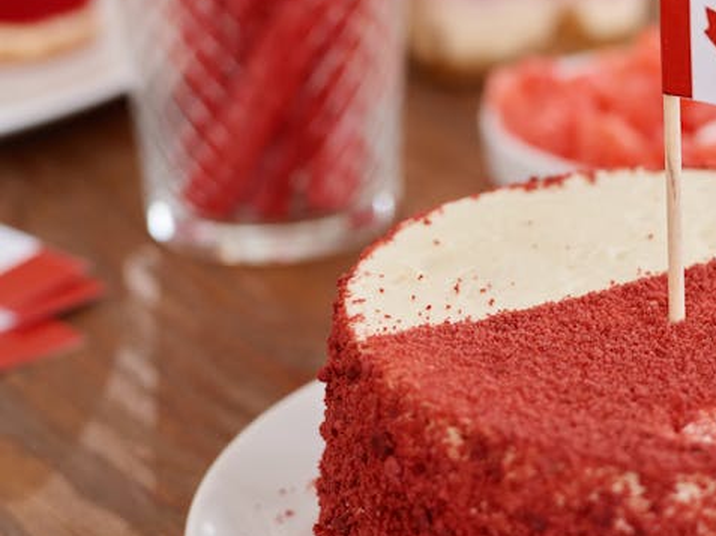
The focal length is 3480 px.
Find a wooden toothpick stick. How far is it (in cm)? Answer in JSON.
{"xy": [674, 207], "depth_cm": 62.6}
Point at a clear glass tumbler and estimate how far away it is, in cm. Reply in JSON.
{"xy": [263, 90], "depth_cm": 78.3}
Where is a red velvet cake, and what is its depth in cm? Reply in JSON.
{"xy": [688, 445], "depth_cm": 58.6}
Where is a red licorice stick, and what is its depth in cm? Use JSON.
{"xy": [314, 5], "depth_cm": 78.4}
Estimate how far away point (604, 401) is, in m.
0.600
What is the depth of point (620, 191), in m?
0.680
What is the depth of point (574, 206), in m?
0.673
